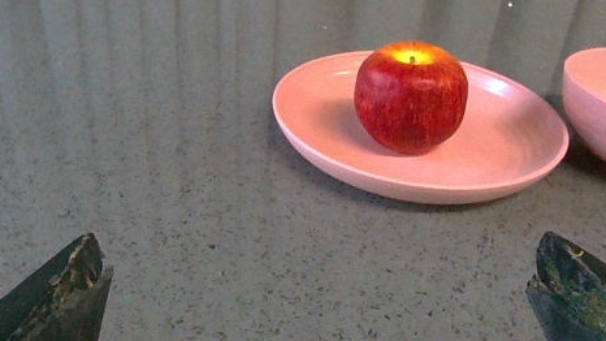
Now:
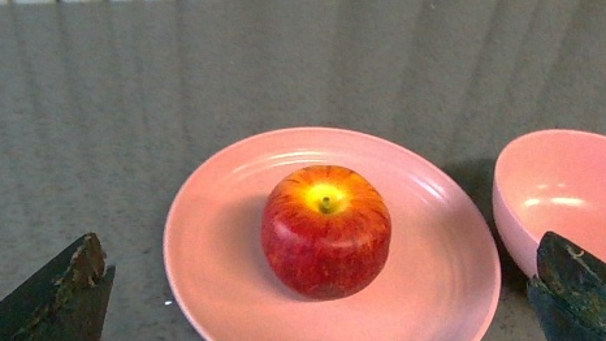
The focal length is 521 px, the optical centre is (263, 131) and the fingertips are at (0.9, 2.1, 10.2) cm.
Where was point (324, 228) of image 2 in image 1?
[411, 68]
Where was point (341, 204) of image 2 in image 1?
[425, 61]
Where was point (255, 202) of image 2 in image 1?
[347, 100]
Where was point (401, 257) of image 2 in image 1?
[476, 139]
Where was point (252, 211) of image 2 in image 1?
[346, 106]
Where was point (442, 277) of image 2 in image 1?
[514, 154]
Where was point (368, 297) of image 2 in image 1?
[447, 157]
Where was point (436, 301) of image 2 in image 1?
[508, 166]
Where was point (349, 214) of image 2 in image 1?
[431, 64]
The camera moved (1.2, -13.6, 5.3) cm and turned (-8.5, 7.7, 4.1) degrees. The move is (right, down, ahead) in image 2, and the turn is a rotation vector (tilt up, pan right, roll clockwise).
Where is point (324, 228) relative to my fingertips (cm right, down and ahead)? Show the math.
Match in image 1: (411, 68)
Lens distortion: small
With the camera's turn undone = (411, 68) rotated by (8.5, -7.7, -4.1) degrees = (333, -18)
Disparity in y = -18 - 228 = -246 px
Pixels from centre = -18 - 131 = -149 px
Depth = (focal length · move down - pixels from centre · move ahead) / disparity = (521 · (-13.6) - (-149) · 5.3) / (-246) = (-7085.6 - (-789.7)) / (-246) = -6295.9 / (-246) = 25.6 cm
Right of the camera = (x - centre x) · depth / focal length = (324 - 263) · 25.6 / 521 = 3.0 cm
Down from the camera = (y - centre y) · depth / focal length = (228 - 131) · 25.6 / 521 = 4.8 cm
From the fingertips = (right, down, depth) - fingertips = (3.0, 4.8, 25.6) - (0.9, 2.1, 10.2) = (2.1, 2.7, 15.4) cm
Is that point where the fingertips would close? no
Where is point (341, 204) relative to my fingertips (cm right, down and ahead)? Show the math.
Match in image 1: (425, 61)
Lens distortion: small
With the camera's turn undone = (425, 61) rotated by (8.5, -7.7, -4.1) degrees = (347, -25)
Disparity in y = -25 - 204 = -229 px
Pixels from centre = -25 - 131 = -156 px
Depth = (focal length · move down - pixels from centre · move ahead) / disparity = (521 · (-13.6) - (-156) · 5.3) / (-229) = (-7085.6 - (-826.8)) / (-229) = -6258.8 / (-229) = 27.3 cm
Right of the camera = (x - centre x) · depth / focal length = (341 - 263) · 27.3 / 521 = 4.1 cm
Down from the camera = (y - centre y) · depth / focal length = (204 - 131) · 27.3 / 521 = 3.8 cm
From the fingertips = (right, down, depth) - fingertips = (4.1, 3.8, 27.3) - (0.9, 2.1, 10.2) = (3.2, 1.7, 17.1) cm
Is that point where the fingertips would close? no
